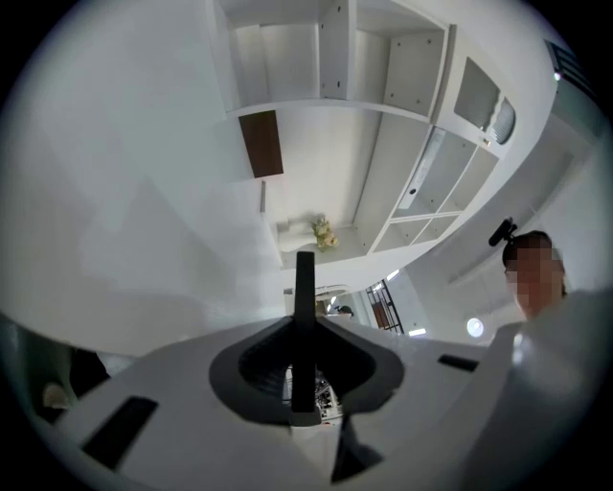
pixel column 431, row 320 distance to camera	352 cm
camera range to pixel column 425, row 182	60 cm
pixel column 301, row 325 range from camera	10 cm
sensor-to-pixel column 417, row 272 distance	432 cm
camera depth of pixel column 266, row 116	29 cm
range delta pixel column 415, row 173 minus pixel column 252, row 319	14 cm
